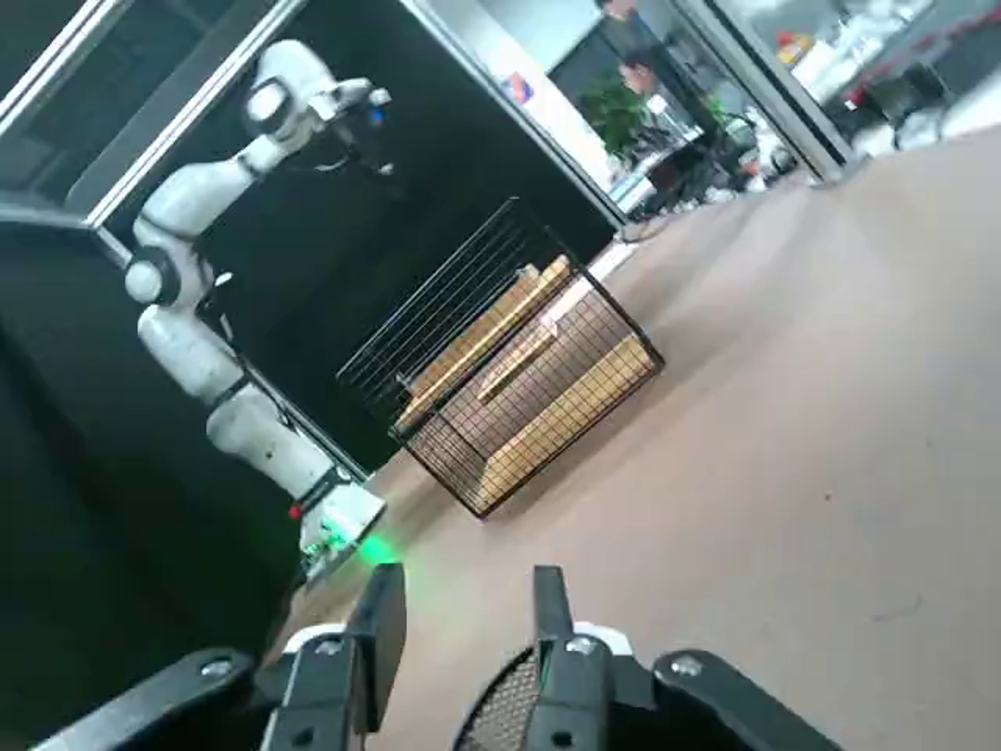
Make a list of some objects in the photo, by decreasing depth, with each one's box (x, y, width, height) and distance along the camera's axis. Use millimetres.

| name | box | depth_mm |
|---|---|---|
| wooden block | [477, 333, 177, 177] | 728 |
| wooden block | [408, 264, 132, 135] | 726 |
| wooden block | [396, 257, 175, 172] | 684 |
| black mesh object | [454, 648, 84, 103] | 240 |

